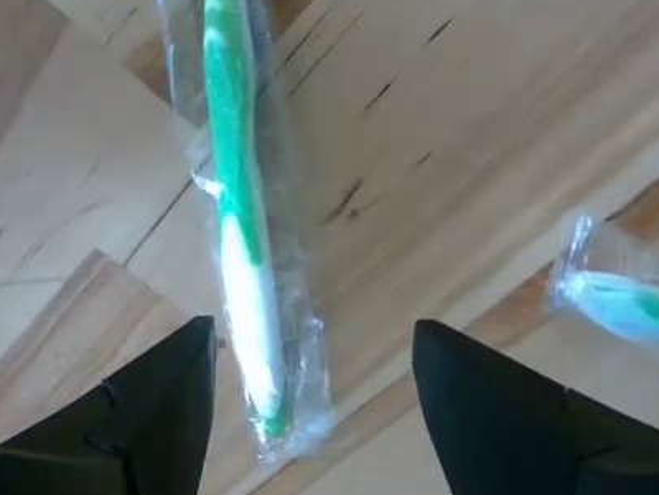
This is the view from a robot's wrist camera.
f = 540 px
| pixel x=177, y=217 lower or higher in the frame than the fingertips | Higher. |
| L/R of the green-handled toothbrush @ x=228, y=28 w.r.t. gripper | Left. |
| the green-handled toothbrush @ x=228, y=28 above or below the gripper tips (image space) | Above. |
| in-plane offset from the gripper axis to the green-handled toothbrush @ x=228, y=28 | 1.7cm left, 6.1cm up. |
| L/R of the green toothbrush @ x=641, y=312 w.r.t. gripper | Right. |
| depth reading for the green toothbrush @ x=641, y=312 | 13.5cm. |
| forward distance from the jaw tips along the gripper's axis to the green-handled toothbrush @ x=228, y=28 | 1.7cm. |
